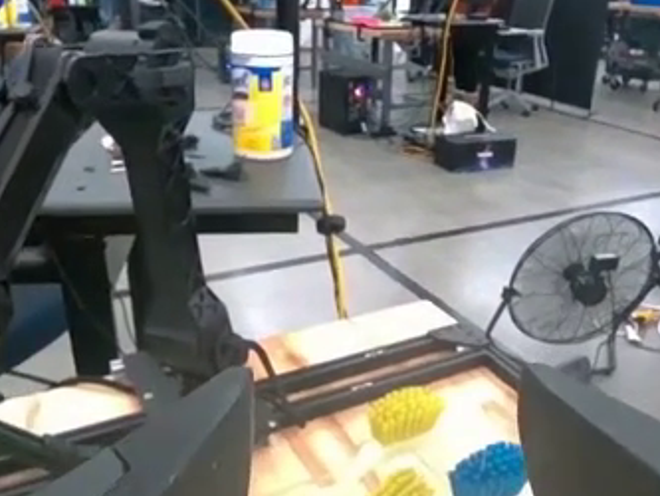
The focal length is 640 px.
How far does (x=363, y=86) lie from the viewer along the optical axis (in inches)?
217.86

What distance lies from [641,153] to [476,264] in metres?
2.70

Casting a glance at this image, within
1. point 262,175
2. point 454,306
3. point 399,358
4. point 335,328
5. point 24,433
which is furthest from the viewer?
point 454,306

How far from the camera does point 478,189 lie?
4274 millimetres

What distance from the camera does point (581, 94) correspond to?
5832 millimetres

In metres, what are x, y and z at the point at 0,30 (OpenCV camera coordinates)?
(-1.793, -1.180, 3.544)

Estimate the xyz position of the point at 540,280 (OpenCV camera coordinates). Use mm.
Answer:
(744, 117, 2266)

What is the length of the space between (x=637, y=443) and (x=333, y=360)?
76.3 cm

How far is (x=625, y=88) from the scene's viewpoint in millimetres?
6891

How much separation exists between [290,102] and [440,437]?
2.258ft

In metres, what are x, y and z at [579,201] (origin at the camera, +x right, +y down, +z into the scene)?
(1.588, -0.293, 4.088)

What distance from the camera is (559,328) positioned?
2.31 meters

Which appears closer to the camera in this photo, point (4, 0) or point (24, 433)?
point (24, 433)

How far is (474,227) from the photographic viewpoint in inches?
144.93

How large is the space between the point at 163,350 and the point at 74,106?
27.5 centimetres

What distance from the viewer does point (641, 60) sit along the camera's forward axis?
19.719ft

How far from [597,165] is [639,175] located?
33.7 cm

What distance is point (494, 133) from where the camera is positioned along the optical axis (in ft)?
15.84

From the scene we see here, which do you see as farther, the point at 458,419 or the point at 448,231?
the point at 448,231

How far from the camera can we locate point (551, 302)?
228.3 cm

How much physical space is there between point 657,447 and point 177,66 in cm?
47.9

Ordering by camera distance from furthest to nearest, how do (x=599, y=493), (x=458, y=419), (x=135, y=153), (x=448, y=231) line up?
(x=448, y=231) → (x=458, y=419) → (x=135, y=153) → (x=599, y=493)

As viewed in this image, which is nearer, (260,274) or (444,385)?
(444,385)
